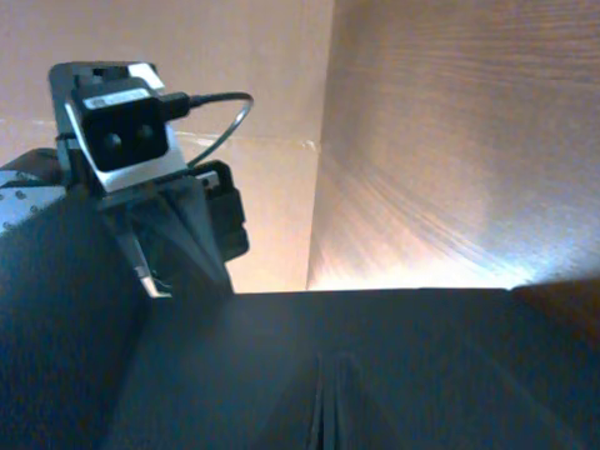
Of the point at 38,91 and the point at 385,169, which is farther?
the point at 38,91

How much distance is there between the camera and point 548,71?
0.874 feet

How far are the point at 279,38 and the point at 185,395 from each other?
80.5 centimetres

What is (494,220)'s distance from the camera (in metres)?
0.322

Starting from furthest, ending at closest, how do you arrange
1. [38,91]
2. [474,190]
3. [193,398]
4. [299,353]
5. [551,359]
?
[38,91], [474,190], [551,359], [299,353], [193,398]

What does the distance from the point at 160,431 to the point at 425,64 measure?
42.8 cm

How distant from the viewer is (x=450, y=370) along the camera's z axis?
0.195 m

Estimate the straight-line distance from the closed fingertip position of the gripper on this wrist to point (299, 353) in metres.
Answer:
0.101

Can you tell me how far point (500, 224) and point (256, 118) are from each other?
2.182 ft

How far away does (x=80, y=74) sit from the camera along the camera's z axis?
0.288 metres

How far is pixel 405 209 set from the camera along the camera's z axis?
48.4 centimetres

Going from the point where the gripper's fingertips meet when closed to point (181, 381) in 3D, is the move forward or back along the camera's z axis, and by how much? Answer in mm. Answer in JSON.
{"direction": "forward", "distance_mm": 73}

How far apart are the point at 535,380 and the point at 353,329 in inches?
3.73

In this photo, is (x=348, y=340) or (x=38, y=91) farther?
(x=38, y=91)

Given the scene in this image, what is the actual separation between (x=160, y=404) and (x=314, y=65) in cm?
80.8

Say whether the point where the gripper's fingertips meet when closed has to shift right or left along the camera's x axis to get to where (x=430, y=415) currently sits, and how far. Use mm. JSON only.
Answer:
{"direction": "right", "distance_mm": 47}

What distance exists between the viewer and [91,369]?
16.0 cm

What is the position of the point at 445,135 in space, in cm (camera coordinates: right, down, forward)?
(14.6, -8.9, 39.5)

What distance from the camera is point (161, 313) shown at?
21.2 cm

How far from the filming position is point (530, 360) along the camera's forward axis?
0.689 ft

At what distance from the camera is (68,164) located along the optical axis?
1.017 ft

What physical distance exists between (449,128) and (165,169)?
270 mm

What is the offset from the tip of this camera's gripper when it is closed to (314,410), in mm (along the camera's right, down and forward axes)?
(-4, -3, -25)

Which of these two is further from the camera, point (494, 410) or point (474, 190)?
point (474, 190)

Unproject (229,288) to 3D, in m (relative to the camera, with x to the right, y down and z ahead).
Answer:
(-0.037, 0.033, 0.218)

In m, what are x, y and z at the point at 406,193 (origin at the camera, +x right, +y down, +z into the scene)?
(0.129, -0.038, 0.480)

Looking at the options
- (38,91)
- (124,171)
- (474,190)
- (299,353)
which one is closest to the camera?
(299,353)
